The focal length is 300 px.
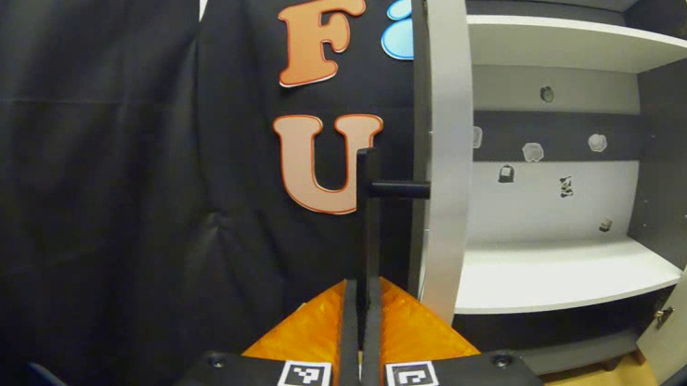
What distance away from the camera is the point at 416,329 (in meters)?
0.085

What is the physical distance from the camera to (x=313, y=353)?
0.074 m

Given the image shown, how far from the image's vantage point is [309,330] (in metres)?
0.088

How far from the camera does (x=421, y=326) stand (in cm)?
8.6

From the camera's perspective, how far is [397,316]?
3.74 inches

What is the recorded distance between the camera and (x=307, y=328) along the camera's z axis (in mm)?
90

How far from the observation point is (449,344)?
7.3cm

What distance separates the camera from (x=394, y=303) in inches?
4.15

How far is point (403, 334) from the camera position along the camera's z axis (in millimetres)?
83
